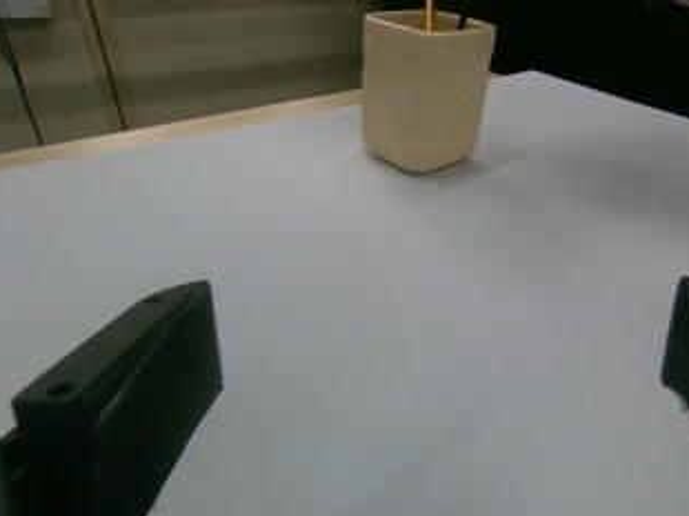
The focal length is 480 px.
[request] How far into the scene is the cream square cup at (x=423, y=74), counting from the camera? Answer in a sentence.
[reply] Along the camera's viewing axis, the cream square cup at (x=423, y=74) is 35cm out.
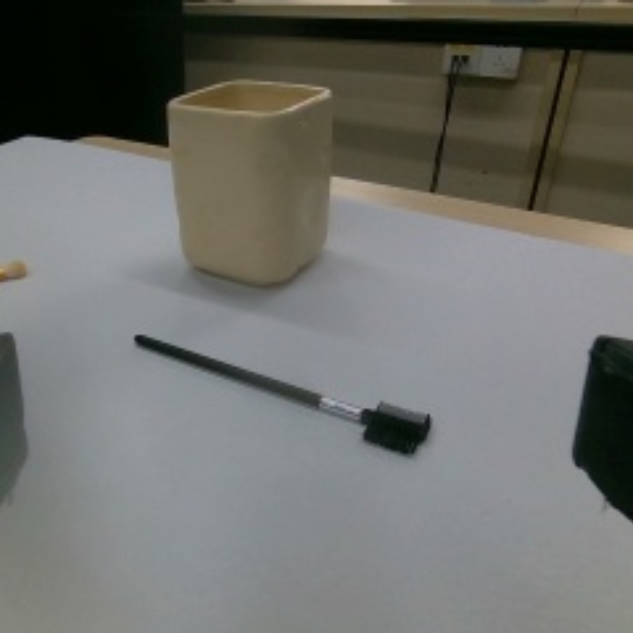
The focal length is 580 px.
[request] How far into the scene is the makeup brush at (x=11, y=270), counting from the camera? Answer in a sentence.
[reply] Along the camera's viewing axis, the makeup brush at (x=11, y=270) is 39cm out.
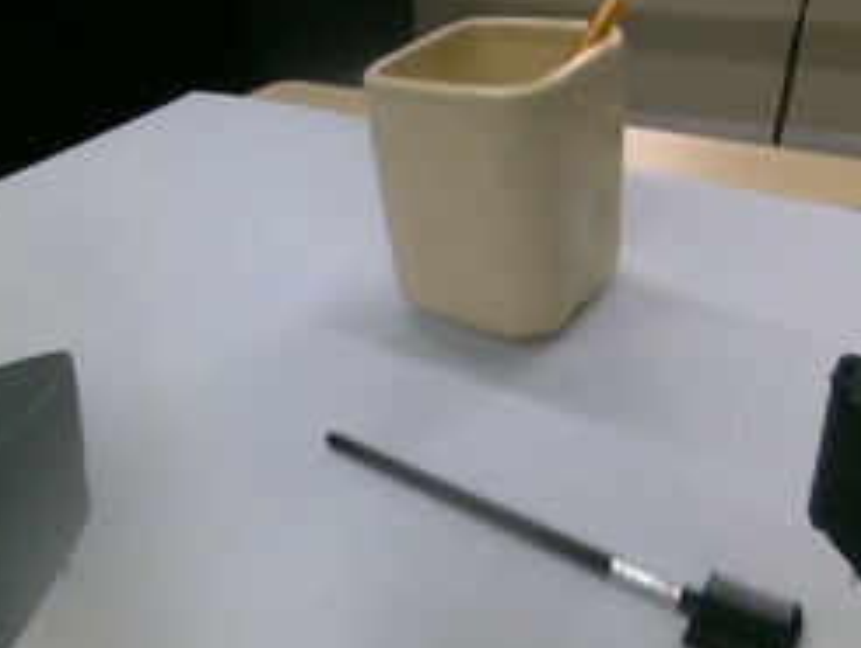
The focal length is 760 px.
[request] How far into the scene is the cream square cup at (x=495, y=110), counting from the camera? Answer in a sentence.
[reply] Along the camera's viewing axis, the cream square cup at (x=495, y=110) is 26cm out.
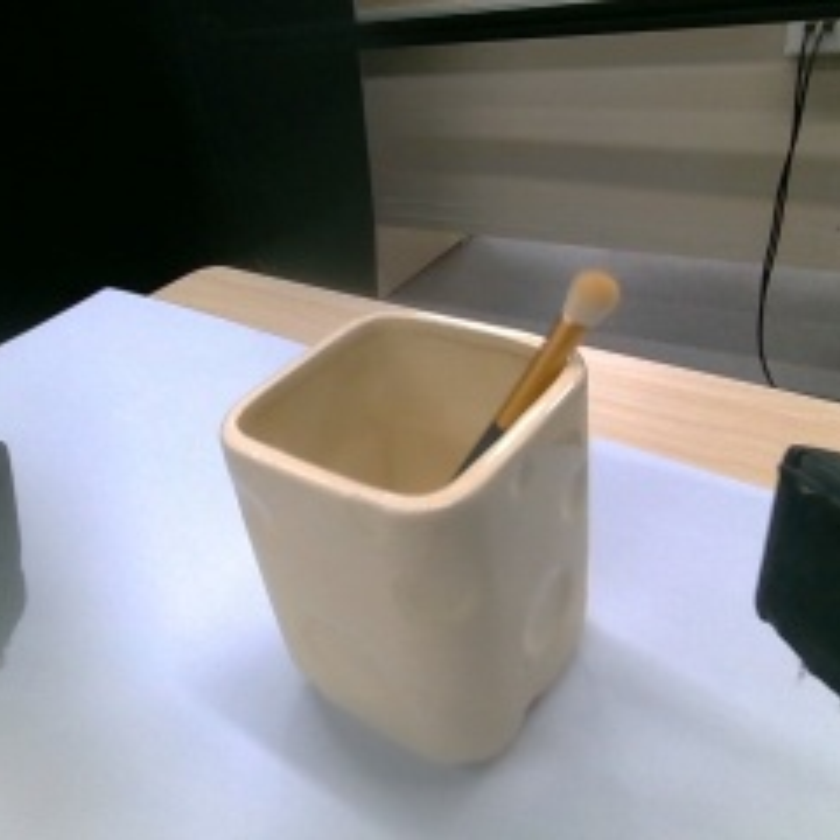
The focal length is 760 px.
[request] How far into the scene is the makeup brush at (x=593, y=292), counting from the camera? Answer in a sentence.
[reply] Along the camera's viewing axis, the makeup brush at (x=593, y=292) is 19cm out.
